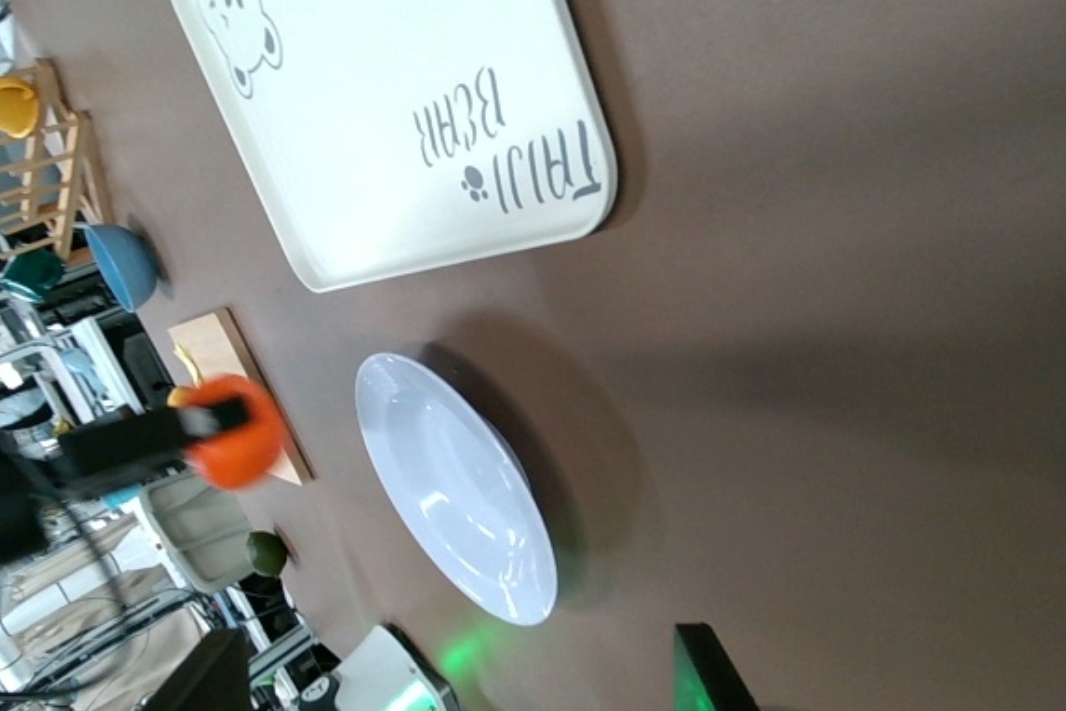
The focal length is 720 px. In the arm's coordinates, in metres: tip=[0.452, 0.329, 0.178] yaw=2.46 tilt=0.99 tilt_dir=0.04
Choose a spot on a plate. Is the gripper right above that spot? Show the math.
Plate: pixel (451, 473)
Spot straight below the gripper: (853, 326)
Error right in the image ~ -0.245 m
Error up in the image ~ -0.272 m
Image right, in the arm's axes = (cos(yaw), sin(yaw)) = (cos(2.46), sin(2.46)) = (-0.777, 0.630)
Image up, in the arm's axes = (-sin(yaw), cos(yaw)) = (-0.630, -0.777)
Move = error right * image right + error up * image up = -0.245 * (-0.777, 0.630) + (-0.272) * (-0.630, -0.777) = (0.362, 0.057) m
New position = tip + move = (0.452, 0.329) + (0.362, 0.057) = (0.814, 0.386) m
Distance to move = sqrt(0.362**2 + 0.057**2) = 0.366 m
Lined up (within 0.02 m)? 0.366 >= 0.02, so no
